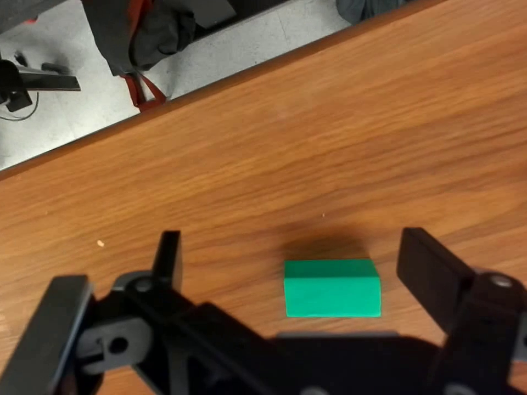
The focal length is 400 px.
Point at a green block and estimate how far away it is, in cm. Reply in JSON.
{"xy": [333, 296], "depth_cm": 26.3}
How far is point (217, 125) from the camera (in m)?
0.271
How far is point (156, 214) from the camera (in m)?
0.297
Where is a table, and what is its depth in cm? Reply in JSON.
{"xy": [225, 180], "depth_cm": 28.1}
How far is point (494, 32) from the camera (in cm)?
23.1
